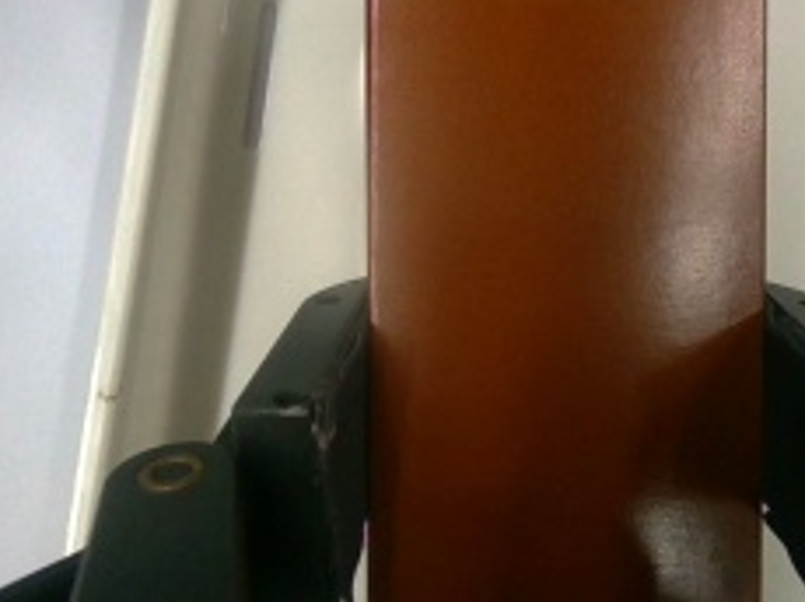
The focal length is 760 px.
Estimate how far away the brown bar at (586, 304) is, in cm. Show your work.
Real size ≈ 4.4 cm
Opposite edges: (376, 304), (757, 304)
Size in the image = 757 − 376 = 381 px
Distance = focal length × real size ÷ size in the image = 760 × 4.4 ÷ 381 = 8.8 cm
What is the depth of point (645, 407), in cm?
8.7
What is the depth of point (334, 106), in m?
0.18
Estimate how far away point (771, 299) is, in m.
0.09
